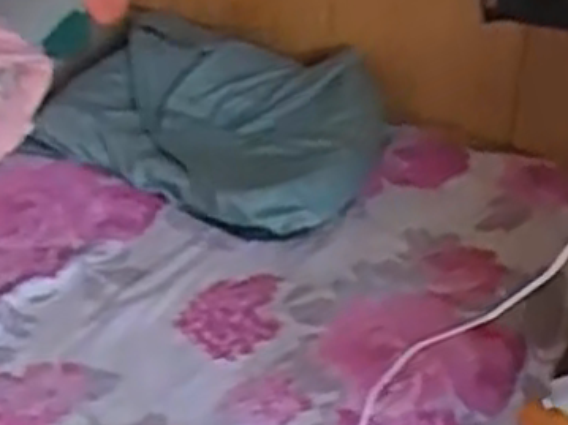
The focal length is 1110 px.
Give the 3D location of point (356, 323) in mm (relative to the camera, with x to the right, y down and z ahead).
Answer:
(79, 120, 1198)

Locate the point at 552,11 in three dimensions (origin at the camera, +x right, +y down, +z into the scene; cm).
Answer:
(25.7, -19.2, 104.4)

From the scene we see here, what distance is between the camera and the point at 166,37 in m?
1.52

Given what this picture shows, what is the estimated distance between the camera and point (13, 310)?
1.23 meters

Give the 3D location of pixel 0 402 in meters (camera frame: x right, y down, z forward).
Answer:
(-0.275, 0.186, 1.115)

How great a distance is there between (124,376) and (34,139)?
0.42 m

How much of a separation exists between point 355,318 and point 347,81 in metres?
0.43

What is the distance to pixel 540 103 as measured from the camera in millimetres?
1507

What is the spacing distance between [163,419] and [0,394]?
0.17 meters

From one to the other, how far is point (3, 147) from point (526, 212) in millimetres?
659

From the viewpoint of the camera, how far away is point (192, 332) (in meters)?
1.20

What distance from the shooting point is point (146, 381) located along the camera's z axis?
1.11 meters

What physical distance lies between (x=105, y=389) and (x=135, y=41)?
1.880ft

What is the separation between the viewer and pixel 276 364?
1150 mm

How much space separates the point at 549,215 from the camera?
134.9 centimetres

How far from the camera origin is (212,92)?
1.52m

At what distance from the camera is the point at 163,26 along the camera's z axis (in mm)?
1521

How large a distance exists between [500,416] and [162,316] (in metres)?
0.38
